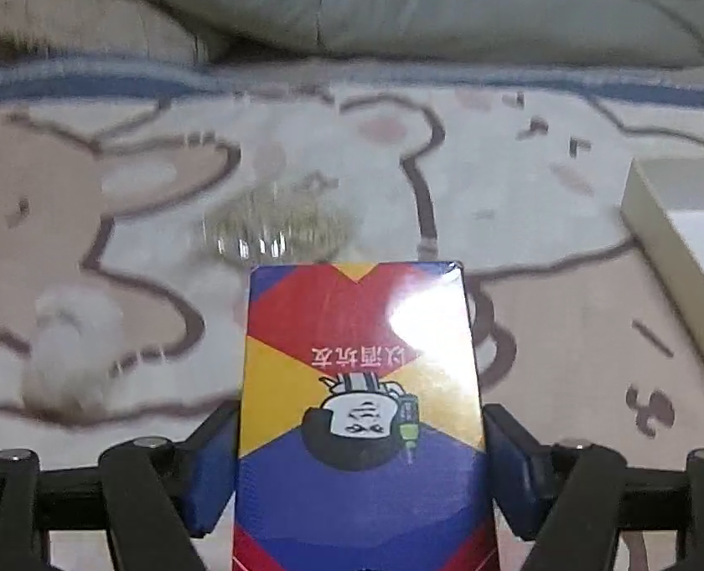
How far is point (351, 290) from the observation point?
0.146 meters

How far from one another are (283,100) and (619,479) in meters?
0.542

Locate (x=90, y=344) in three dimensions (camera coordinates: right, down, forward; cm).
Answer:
(-14.6, 3.4, 32.7)

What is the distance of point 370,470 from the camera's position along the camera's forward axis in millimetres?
122

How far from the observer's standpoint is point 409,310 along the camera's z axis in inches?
5.60

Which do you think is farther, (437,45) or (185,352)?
(437,45)

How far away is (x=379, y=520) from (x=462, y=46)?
709mm

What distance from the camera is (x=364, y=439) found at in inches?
4.96

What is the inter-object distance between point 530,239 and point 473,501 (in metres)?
0.347

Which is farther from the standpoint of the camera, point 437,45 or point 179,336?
point 437,45

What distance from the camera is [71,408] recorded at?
306 mm

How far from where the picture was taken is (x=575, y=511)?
79 mm

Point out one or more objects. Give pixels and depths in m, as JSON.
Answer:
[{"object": "card box", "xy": [361, 421], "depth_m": 0.128}]

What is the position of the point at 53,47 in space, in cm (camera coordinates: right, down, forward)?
(-32.6, -25.7, 58.9)

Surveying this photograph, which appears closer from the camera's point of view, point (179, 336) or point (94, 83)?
point (179, 336)

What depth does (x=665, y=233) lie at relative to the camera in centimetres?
38.9

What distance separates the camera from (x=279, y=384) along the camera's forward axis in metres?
0.133

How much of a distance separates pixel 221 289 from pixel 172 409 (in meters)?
0.106
